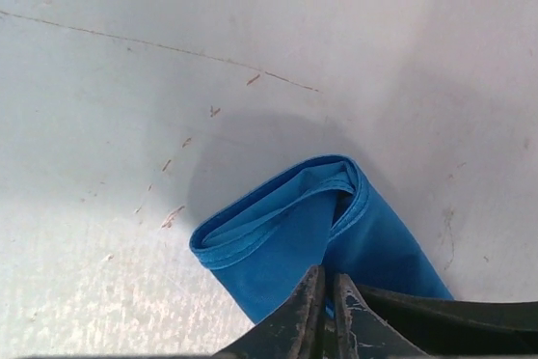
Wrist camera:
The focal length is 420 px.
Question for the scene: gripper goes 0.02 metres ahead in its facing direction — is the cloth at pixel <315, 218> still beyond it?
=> yes
